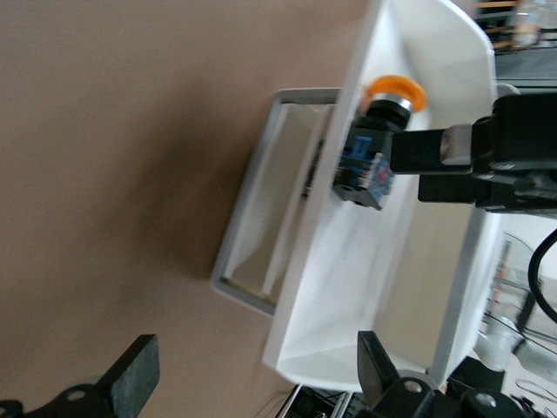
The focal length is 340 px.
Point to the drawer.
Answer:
[348,288]

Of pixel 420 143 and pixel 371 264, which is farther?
pixel 371 264

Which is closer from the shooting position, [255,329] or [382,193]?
[382,193]

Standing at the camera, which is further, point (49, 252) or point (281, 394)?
point (281, 394)

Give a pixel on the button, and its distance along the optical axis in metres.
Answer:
(379, 144), 0.274 metres

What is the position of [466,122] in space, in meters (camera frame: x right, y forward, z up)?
(0.188, 0.339, 0.092)

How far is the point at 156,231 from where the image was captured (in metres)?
0.37

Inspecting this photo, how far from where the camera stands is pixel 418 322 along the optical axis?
1.054ft

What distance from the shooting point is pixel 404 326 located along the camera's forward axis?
0.33m

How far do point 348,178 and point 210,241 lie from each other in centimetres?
22.3

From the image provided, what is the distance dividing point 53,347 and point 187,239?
6.49 inches

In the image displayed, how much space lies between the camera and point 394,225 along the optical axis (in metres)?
0.35

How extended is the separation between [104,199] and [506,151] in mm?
315

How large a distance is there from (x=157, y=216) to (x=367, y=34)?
0.27m

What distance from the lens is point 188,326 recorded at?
0.43 meters

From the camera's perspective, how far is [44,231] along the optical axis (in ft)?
0.92

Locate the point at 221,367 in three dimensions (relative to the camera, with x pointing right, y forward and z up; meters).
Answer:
(-0.090, 0.507, -0.233)

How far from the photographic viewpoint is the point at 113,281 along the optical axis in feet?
1.11

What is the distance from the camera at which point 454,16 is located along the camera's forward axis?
257mm
